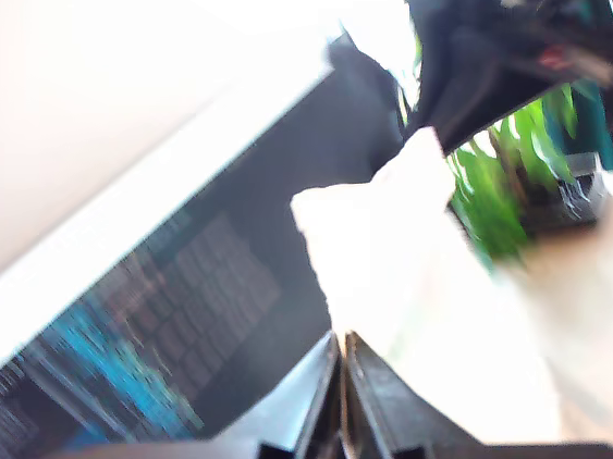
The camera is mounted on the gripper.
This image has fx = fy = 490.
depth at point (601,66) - 19 centimeters.
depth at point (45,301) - 37 centimeters.
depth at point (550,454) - 5 centimeters.
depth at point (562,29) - 20 centimeters.
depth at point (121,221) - 40 centimeters.
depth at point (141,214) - 40 centimeters.
